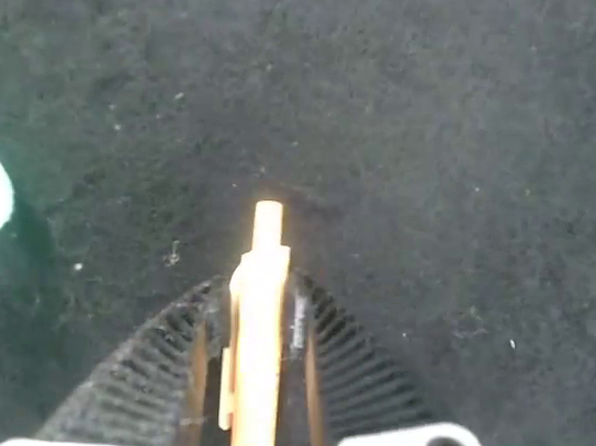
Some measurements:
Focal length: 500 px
Point (417, 388) further away than point (321, 202)? (Y/N)
N
quick q: the orange pen near (254, 342) under 20 centimetres from the cam? (Y/N)
Y
depth of point (26, 29)
I need it in centimeters.
11
Length of the straight line joining point (23, 60) and the orange pen near (254, 342) in centimeters?
8
Tell me the distance from the viewpoint to point (366, 195). I need it in centimeters.
12
How far does the camera sit from point (484, 238) in centimeters?
13
Depth estimate for point (92, 59), please. I need it in centimeters.
11
